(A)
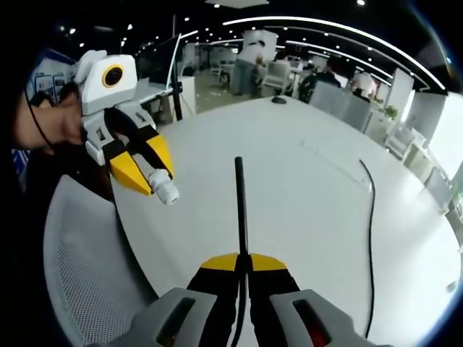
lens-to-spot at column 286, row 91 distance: 251cm.
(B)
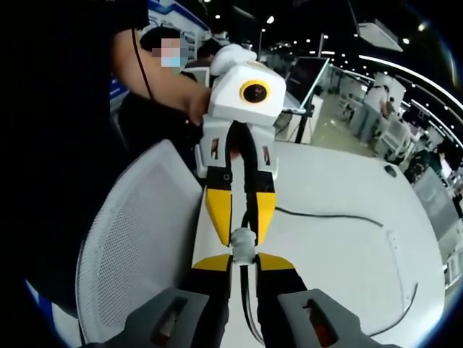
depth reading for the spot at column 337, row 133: 266cm.
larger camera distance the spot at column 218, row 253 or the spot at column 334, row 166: The spot at column 334, row 166.
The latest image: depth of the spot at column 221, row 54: 11cm.
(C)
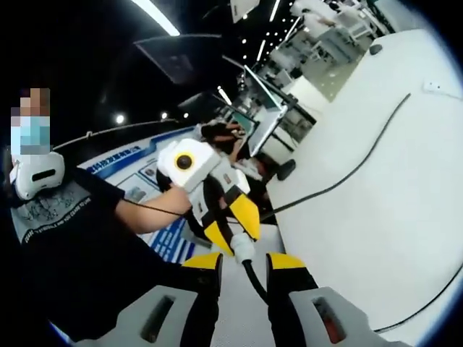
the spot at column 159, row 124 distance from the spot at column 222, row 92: 265cm.
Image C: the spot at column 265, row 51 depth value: 366cm.
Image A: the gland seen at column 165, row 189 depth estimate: 12cm.
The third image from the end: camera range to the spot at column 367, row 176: 42cm.
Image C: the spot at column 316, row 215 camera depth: 32cm.
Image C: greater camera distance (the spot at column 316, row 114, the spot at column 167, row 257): The spot at column 316, row 114.
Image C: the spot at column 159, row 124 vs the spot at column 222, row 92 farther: The spot at column 222, row 92.
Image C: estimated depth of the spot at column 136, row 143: 195cm.
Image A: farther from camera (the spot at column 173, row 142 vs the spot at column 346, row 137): The spot at column 346, row 137.
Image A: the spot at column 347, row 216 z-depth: 30cm.
